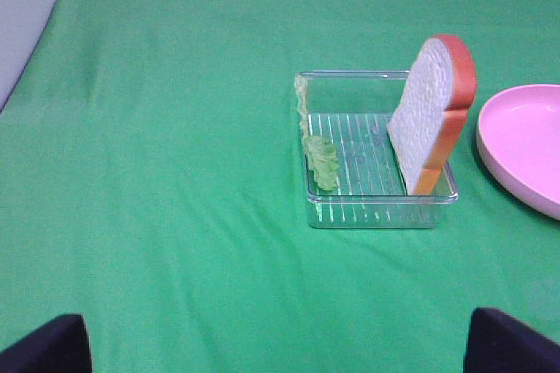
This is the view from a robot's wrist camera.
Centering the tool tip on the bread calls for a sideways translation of 0.14 m to the right.
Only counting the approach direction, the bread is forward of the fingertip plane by 0.34 m.
